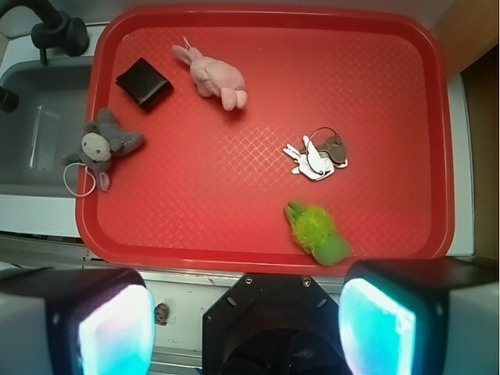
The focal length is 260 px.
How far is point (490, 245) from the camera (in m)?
0.26
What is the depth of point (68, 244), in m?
0.31
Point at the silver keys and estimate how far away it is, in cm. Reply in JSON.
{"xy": [317, 156], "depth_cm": 29.0}
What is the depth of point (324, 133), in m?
0.30
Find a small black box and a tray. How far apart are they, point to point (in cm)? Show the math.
Small black box: pixel (144, 82), depth ≈ 29.3 cm
Tray: pixel (234, 226), depth ≈ 29.0 cm
Offset in the image plane ≈ 19.6 cm
Depth offset = 29.3 − 29.0 = 0.3 cm
Straight-line distance = √(offset in the image plane² + depth offset²) = √(19.6² + 0.3²) = 19.6 cm
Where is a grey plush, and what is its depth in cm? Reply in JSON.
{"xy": [101, 144], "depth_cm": 27.1}
